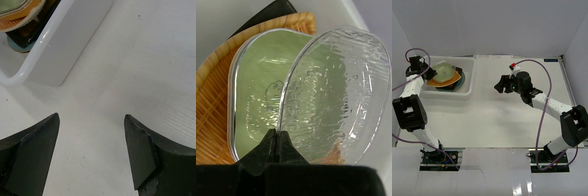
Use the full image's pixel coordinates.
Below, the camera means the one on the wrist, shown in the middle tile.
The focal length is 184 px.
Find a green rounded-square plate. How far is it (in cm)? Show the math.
Pixel: (257, 88)
Edge pixels: (231, 153), (280, 28)
Size in pixels = √((280 − 231)² + (153 − 28)²) = 134 px
Physical size ≈ 12.0 cm
Distance = focal length × physical size ÷ size in pixels = 184 × 12.0 ÷ 134 = 16.5 cm
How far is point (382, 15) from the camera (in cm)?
37.4
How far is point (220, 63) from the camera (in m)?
0.160
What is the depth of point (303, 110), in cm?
18.5
